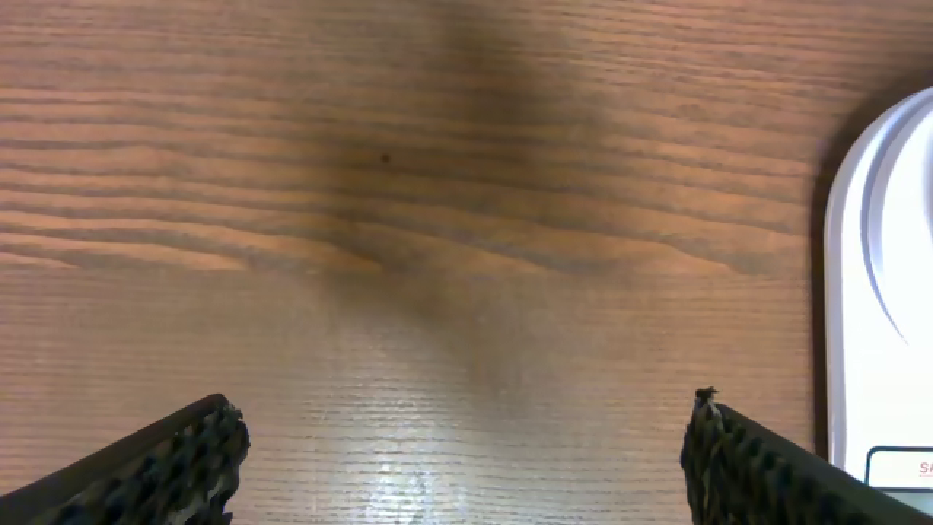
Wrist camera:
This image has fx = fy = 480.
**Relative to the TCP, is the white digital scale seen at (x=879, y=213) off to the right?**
yes

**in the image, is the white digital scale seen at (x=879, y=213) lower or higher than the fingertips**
higher

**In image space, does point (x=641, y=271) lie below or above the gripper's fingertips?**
above

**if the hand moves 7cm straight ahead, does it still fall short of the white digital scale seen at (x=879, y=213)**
yes

